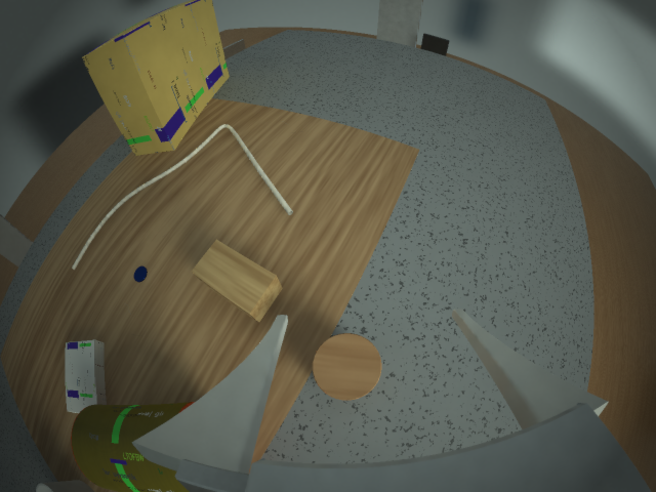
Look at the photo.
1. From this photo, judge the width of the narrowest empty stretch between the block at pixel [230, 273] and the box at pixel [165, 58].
215 mm
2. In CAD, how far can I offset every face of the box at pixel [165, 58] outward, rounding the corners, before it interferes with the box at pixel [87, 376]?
276 mm
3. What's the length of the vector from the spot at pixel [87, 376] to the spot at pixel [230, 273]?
192 mm
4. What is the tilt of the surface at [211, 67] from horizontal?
90 degrees
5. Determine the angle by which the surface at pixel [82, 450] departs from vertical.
88 degrees
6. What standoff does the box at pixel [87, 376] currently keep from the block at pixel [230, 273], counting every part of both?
137 mm
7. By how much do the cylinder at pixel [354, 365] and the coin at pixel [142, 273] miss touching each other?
192 mm
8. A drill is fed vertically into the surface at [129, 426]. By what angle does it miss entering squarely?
36 degrees
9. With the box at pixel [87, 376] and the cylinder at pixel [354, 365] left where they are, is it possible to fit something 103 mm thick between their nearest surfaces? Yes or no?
Yes
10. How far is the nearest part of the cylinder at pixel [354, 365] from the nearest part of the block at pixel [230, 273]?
56 mm
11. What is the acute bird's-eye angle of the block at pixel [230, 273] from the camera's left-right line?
30 degrees
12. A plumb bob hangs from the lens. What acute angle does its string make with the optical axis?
30 degrees
